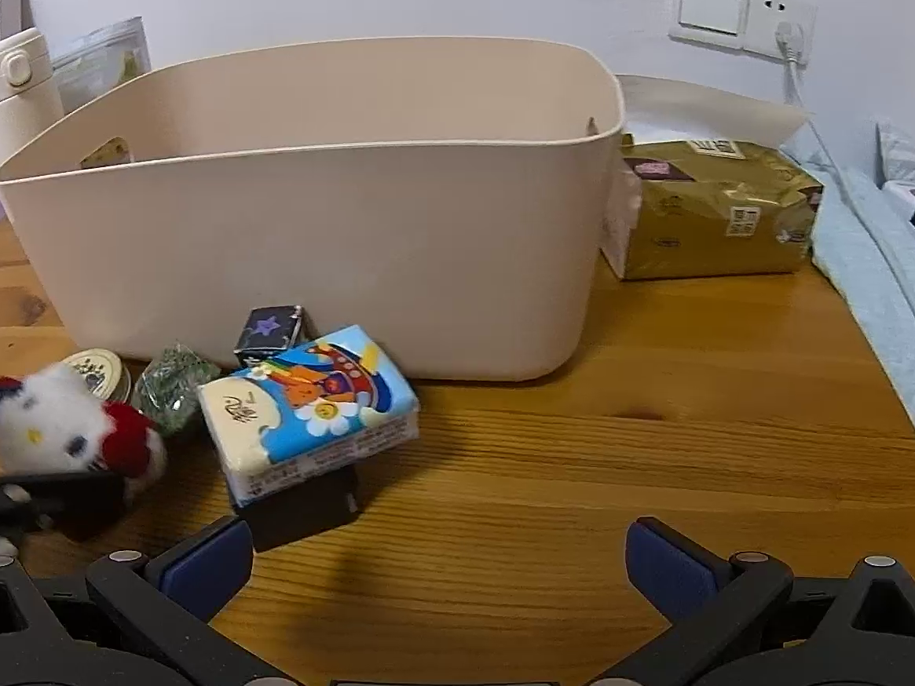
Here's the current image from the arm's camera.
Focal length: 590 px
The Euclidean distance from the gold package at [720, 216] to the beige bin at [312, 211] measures 22.1cm.
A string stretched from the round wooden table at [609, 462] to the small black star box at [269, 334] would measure 14.3cm.
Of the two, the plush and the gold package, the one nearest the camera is the plush.
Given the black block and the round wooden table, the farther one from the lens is the round wooden table.
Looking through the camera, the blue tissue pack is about 18.2cm away.
